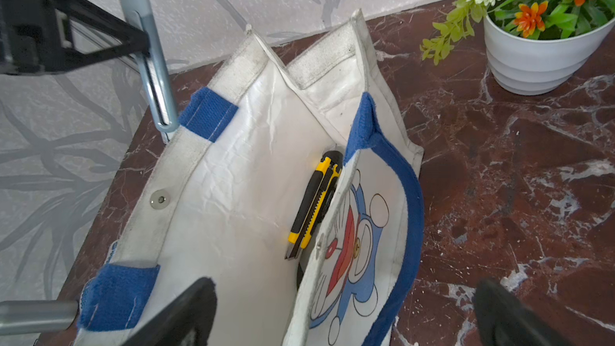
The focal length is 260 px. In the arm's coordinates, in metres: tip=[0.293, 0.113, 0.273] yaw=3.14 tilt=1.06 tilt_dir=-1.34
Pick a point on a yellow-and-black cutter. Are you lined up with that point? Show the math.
Yellow-and-black cutter: pixel (313, 207)
Spot straight below the gripper: (429, 305)
Error right in the image ≈ -0.137 m
Error up in the image ≈ 0.112 m
Image right, in the arm's axes = (cos(yaw), sin(yaw)) = (cos(3.14), sin(3.14)) = (-1.000, 0.002)
Image up, in the arm's axes = (-sin(yaw), cos(yaw)) = (-0.002, -1.000)
Move = error right · image right + error up · image up = -0.137 · (-1.000, 0.002) + 0.112 · (-0.002, -1.000) = (0.137, -0.112) m
Target = tip + move = (0.293, 0.113) + (0.137, -0.112) = (0.430, 0.001) m
Length of the move = √(0.137² + (-0.112)²) = 0.177 m
Lined up (within 0.02 m)? 0.177 ≥ 0.02, so no
